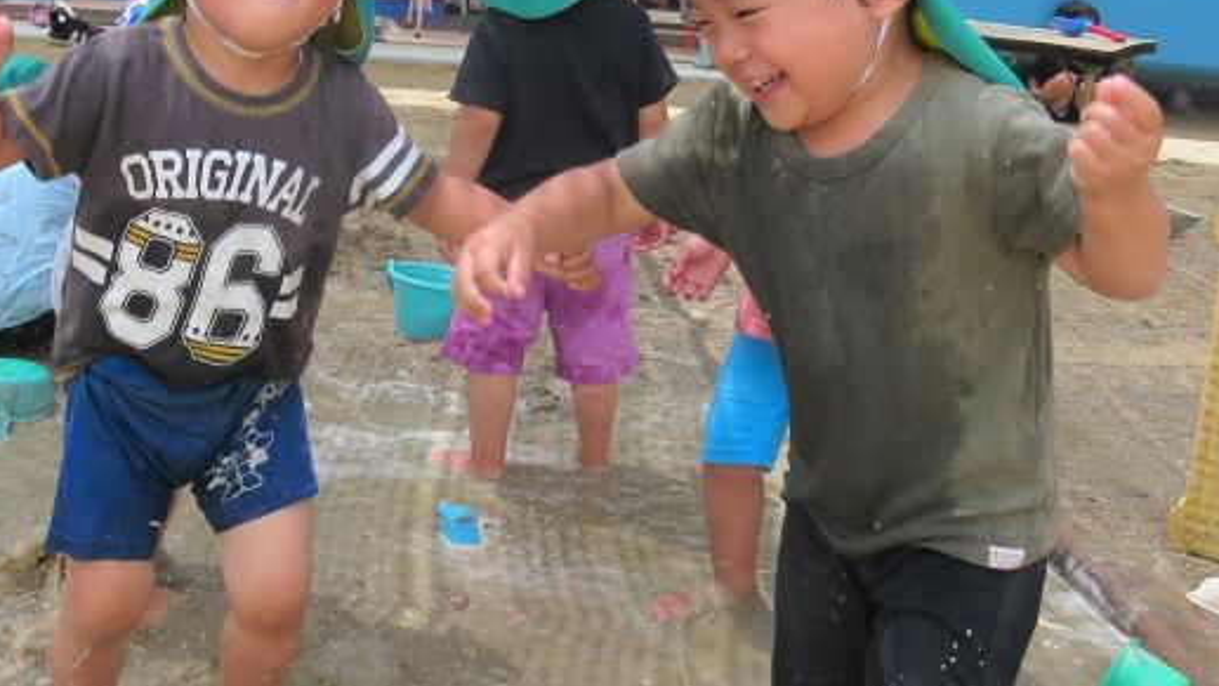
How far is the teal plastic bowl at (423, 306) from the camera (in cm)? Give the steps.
Edge pixels: (419, 260), (419, 343)
Real size ≈ 23.5 cm
Size in pixels = 343 - 260 = 83 px
Focal length ≈ 1680 px
Distance = focal length · real size / size in pixels = 1680 · 23.5 / 83 = 475.7 cm
